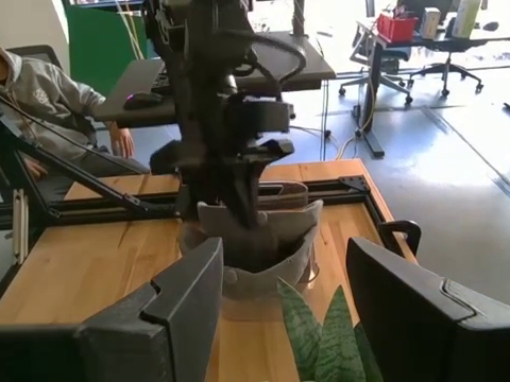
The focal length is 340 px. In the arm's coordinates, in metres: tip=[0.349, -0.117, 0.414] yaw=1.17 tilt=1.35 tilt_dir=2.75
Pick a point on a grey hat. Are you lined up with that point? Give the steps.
Grey hat: at (267, 255)
Where the gripper would land, going straight down: below the image
Gap right in the image: about -0.011 m
Gap up in the image: about 0.236 m
Image right, in the arm's axes = (cos(yaw), sin(yaw)) = (cos(1.17), sin(1.17)) = (0.390, 0.921)
Image up, in the arm's axes = (-sin(yaw), cos(yaw)) = (-0.921, 0.390)
Move = gap right * image right + gap up * image up = -0.011 * (0.390, 0.921) + 0.236 * (-0.921, 0.390) = (-0.222, 0.082) m
Goal = tip + move = (0.349, -0.117) + (-0.222, 0.082) = (0.127, -0.035) m
Length of the move = sqrt((-0.222)^2 + 0.082^2) = 0.237 m
Lined up (within 0.02 m)? 0.237 >= 0.02, so no
